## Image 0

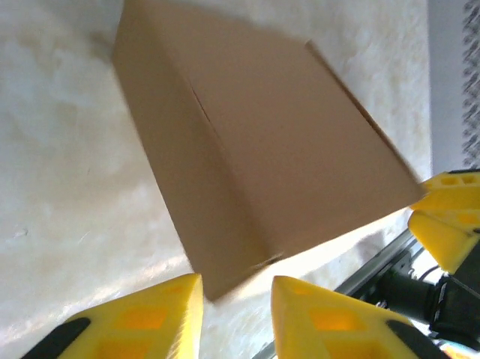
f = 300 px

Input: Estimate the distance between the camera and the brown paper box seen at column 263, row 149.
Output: 12.6 cm
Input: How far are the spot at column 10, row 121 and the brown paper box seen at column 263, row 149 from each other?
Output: 13.2 cm
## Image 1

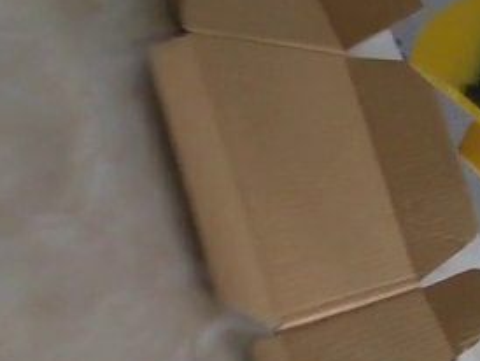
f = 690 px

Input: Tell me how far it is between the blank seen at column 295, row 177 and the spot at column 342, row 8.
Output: 14.8 cm
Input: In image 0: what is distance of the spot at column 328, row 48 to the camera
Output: 33.5 cm
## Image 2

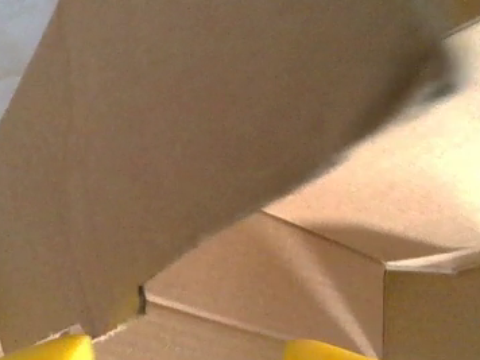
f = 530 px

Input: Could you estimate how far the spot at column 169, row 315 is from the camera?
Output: 18.7 cm
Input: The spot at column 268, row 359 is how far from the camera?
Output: 20.7 cm
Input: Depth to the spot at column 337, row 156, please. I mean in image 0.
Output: 15.3 cm
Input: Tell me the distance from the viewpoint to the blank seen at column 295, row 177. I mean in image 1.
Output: 37.6 cm
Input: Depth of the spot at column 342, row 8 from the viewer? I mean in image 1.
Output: 47.2 cm
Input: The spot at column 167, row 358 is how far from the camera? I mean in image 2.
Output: 18.2 cm
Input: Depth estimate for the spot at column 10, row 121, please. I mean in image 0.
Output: 15.2 cm
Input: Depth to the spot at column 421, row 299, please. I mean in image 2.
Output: 25.6 cm
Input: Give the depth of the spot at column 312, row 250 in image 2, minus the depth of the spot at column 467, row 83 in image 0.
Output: -34.0 cm
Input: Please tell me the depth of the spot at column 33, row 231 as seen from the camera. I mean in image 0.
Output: 16.0 cm
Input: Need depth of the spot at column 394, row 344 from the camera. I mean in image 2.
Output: 25.0 cm
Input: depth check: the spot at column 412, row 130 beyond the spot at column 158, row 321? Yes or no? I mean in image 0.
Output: Yes
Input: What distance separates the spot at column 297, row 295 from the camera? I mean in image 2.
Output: 22.4 cm
